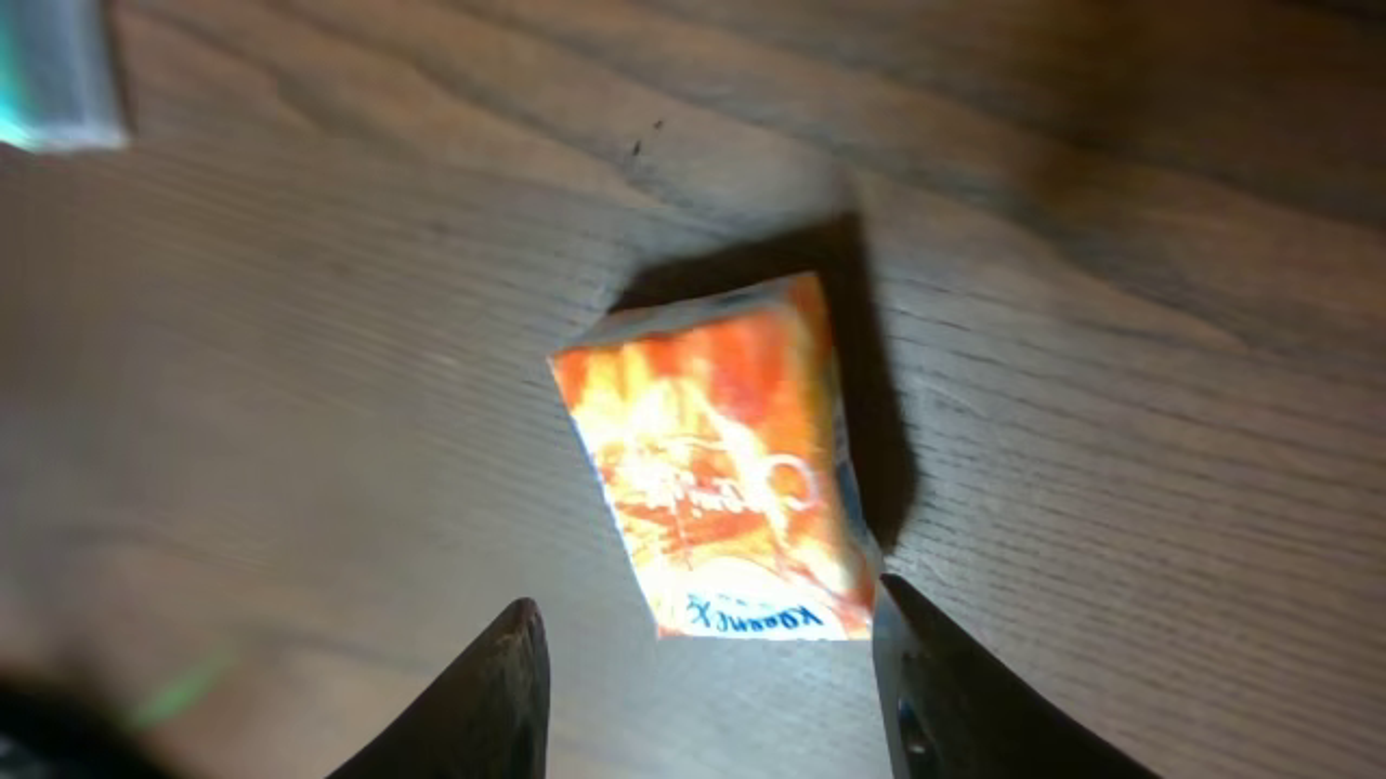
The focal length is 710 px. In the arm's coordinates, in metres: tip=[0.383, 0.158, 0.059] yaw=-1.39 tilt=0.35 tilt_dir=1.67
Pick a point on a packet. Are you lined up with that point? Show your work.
Packet: pixel (696, 377)
Spot straight below the gripper: (763, 493)
Offset right in the picture ≈ -0.013 m
Offset up in the picture ≈ 0.022 m
Picture right, in the arm's axes = (cos(yaw), sin(yaw)) = (cos(-1.39), sin(-1.39)) = (0.180, -0.984)
Picture up, in the arm's axes = (-sin(yaw), cos(yaw)) = (0.984, 0.180)
Move = offset right × picture right + offset up × picture up = -0.013 × (0.180, -0.984) + 0.022 × (0.984, 0.180) = (0.019, 0.017) m
New position = tip + move = (0.383, 0.158) + (0.019, 0.017) = (0.402, 0.175) m
Distance to move = √(0.019² + 0.017²) = 0.025 m
Lined up (within 0.02 m)? 0.025 ≥ 0.02, so no
